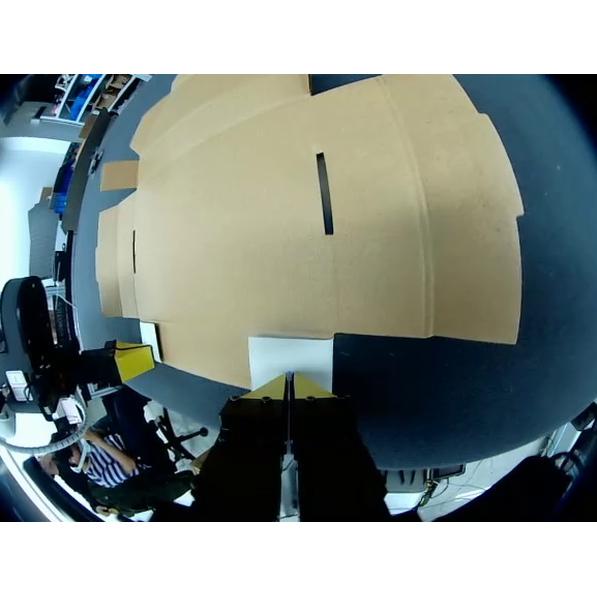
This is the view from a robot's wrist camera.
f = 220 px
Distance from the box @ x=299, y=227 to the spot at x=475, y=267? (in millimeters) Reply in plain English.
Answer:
Around 87 mm, point to point.
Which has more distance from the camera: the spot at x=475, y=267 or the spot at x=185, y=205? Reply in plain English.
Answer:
The farther one is the spot at x=185, y=205.
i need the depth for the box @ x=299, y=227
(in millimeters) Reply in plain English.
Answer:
It's 104 mm away.
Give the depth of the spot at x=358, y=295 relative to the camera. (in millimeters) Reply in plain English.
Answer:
The camera is 95 mm from the spot at x=358, y=295.
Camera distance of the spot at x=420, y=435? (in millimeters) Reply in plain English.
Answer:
About 84 mm from the camera.
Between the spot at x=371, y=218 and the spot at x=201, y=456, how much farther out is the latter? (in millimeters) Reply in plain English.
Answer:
The spot at x=201, y=456 is farther by 713 mm.
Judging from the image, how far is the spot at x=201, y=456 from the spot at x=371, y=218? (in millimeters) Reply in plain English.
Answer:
Around 1213 mm, point to point.
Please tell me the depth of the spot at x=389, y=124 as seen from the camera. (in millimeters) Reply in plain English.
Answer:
Its depth is about 80 mm.
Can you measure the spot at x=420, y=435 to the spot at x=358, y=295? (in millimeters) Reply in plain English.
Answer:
They're about 83 mm apart.
